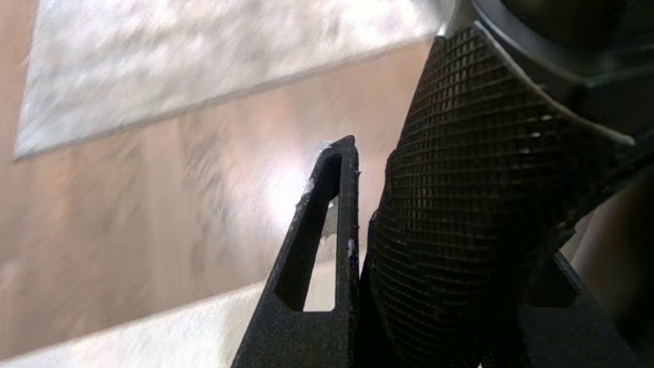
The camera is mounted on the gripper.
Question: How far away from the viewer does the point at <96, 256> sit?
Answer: From the lens, the point at <96, 256> is about 1582 mm away.

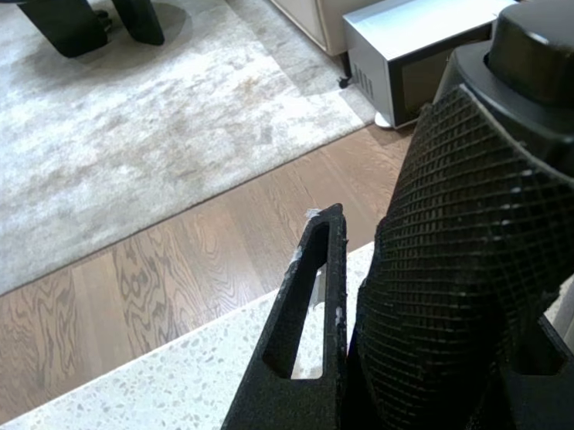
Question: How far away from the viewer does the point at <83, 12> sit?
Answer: From the lens, the point at <83, 12> is about 2553 mm away.

